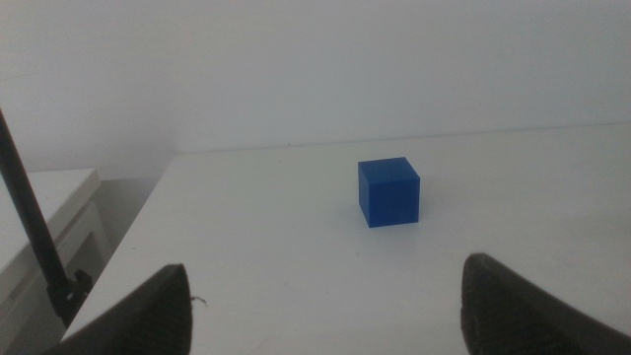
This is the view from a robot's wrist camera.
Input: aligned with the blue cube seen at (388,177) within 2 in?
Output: No
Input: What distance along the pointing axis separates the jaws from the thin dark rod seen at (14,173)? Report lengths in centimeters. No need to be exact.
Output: About 29 cm
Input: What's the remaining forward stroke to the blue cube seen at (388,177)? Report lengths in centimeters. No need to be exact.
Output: About 30 cm
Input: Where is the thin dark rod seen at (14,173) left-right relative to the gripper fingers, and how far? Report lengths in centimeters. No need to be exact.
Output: Left 28 cm
